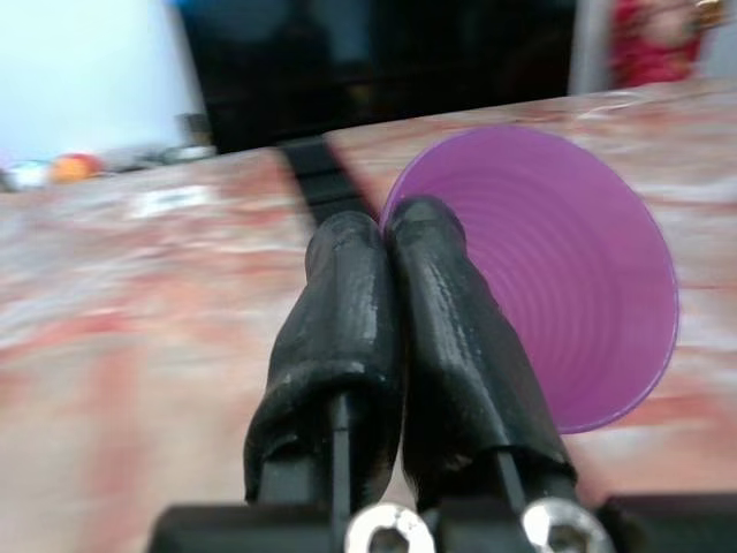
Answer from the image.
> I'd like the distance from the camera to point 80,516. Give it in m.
0.207 m
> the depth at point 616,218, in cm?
12.2 cm
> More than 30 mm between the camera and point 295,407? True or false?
true
